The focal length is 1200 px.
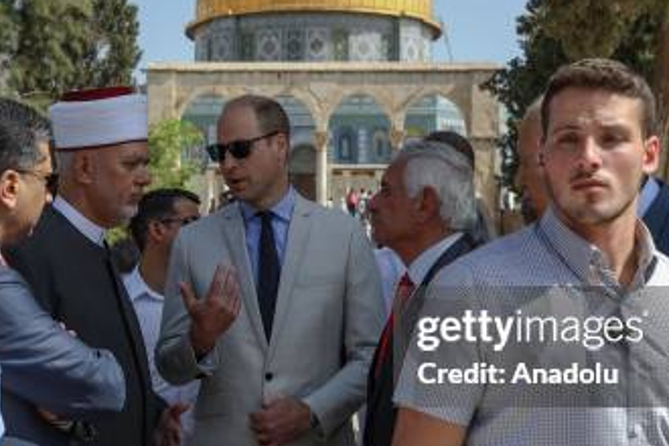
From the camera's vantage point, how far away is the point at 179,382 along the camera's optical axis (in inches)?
153

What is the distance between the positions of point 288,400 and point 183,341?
1.28 feet

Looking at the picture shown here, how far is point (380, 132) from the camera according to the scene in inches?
2147

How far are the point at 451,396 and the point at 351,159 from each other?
172 ft

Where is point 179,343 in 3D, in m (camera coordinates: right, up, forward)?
(-0.50, -0.39, 3.84)

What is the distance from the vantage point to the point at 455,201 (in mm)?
3886

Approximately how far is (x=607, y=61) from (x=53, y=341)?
4.71ft

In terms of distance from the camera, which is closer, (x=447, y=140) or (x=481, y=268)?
(x=481, y=268)

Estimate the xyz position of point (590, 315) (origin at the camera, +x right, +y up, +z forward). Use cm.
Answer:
(49, -18, 231)

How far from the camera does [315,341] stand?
13.2 feet

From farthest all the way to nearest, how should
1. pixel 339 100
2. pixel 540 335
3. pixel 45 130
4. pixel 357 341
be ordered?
pixel 339 100, pixel 357 341, pixel 45 130, pixel 540 335

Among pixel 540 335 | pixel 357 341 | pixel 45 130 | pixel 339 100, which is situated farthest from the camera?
pixel 339 100

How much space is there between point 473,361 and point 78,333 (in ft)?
4.96

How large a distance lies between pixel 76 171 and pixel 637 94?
1973 millimetres

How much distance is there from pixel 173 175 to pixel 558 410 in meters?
23.2

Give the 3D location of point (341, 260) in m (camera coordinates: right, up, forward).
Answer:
(0.02, -0.13, 4.12)

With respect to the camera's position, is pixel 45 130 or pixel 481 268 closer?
pixel 481 268

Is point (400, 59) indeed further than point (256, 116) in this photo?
Yes

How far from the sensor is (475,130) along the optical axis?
46873 millimetres

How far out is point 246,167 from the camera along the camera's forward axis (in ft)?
13.6

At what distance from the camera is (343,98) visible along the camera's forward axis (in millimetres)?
49226

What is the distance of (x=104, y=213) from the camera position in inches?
146

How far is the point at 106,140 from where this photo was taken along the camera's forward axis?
3735mm
